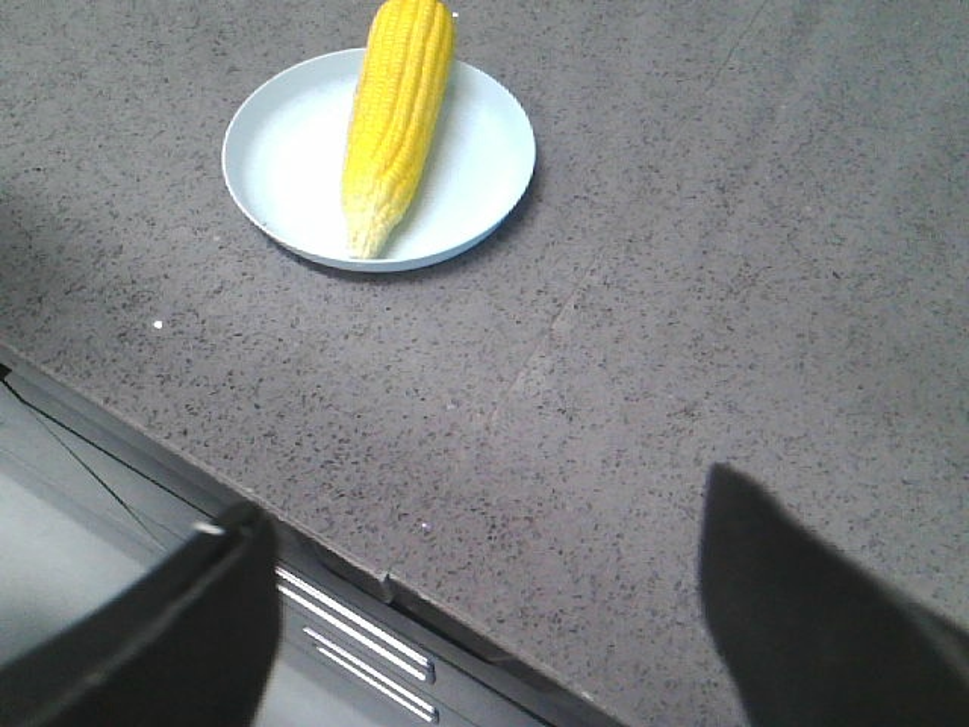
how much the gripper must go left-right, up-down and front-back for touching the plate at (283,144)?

Left by 12.6cm, up by 2.6cm, forward by 37.3cm.

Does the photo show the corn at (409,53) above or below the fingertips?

Above.

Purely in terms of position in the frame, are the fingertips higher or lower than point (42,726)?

Higher.

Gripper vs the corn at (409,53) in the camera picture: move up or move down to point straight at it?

Up.

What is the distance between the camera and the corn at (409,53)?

Roughly 43.3cm.

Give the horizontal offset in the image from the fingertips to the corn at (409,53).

Left by 4.6cm.

